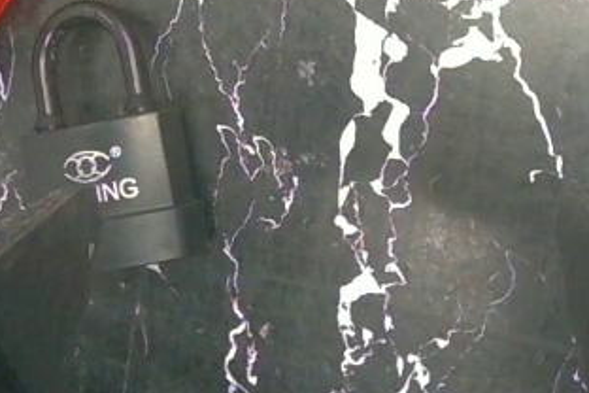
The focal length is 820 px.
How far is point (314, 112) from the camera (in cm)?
26.6
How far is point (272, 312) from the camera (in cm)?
27.5
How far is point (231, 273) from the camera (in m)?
0.278
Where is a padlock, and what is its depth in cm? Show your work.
Position in the image: (121, 157)
Edges: (64, 7), (134, 264)
Size in the image = sqrt((134 - 64)^2 + (264 - 7)^2) = 266 px
True size: about 8.8 cm
Depth = focal length * true size / size in the image = 820 * 8.8 / 266 = 27.1 cm
